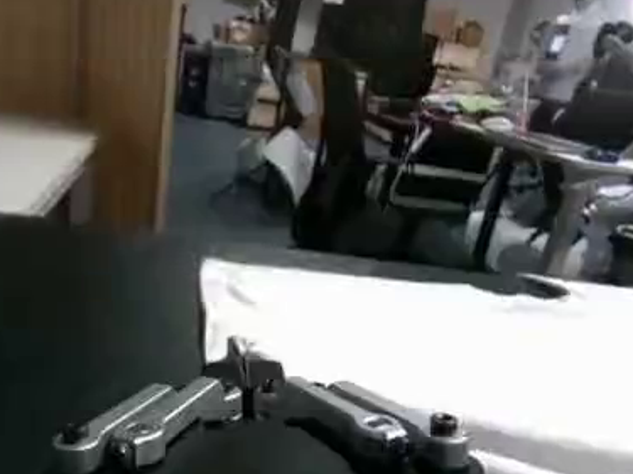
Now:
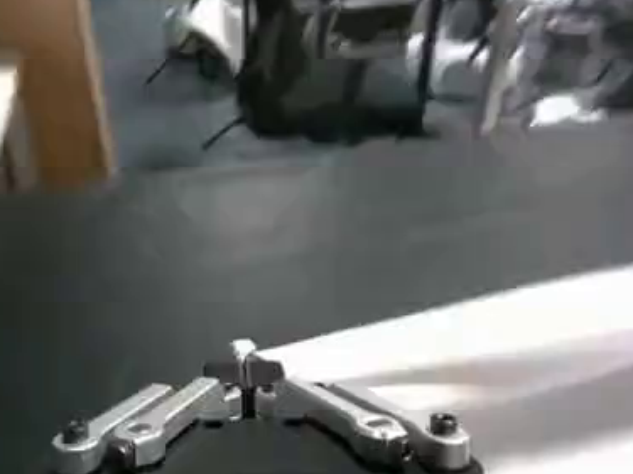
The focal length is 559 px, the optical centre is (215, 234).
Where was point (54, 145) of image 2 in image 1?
[110, 217]
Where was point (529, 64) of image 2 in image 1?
[591, 263]
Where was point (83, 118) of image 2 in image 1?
[144, 196]
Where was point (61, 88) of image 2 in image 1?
[132, 165]
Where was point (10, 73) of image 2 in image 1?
[89, 138]
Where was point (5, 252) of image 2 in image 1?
[38, 266]
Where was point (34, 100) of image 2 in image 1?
[104, 172]
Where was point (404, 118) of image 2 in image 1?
hidden
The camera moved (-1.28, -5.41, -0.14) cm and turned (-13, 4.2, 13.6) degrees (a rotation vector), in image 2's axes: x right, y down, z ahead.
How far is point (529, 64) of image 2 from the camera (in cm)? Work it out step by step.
In image 1: (591, 263)
Lens distortion: small
Without the rotation = (591, 263) rotated by (13, -4.2, -13.6) degrees = (526, 54)
Parallax in y = 54 − 64 = -10 px
Pixels from centre = 54 − 234 = -180 px
Depth = (focal length × move down − pixels from centre × move ahead) ÷ parallax = (559 × (-5.41) − (-180) × (-0.14)) ÷ (-10) = (-3024.19 − 25.2) ÷ (-10) = -3049.39 ÷ (-10) = 304.9 cm
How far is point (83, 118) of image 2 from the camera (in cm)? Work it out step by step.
In image 1: (144, 196)
Lens distortion: small
Without the rotation = (144, 196) rotated by (13, -4.2, -13.6) degrees = (76, 88)
Parallax in y = 88 − 118 = -30 px
Pixels from centre = 88 − 234 = -146 px
Depth = (focal length × move down − pixels from centre × move ahead) ÷ parallax = (559 × (-5.41) − (-146) × (-0.14)) ÷ (-30) = (-3024.19 − 20.44) ÷ (-30) = -3044.63 ÷ (-30) = 101.5 cm
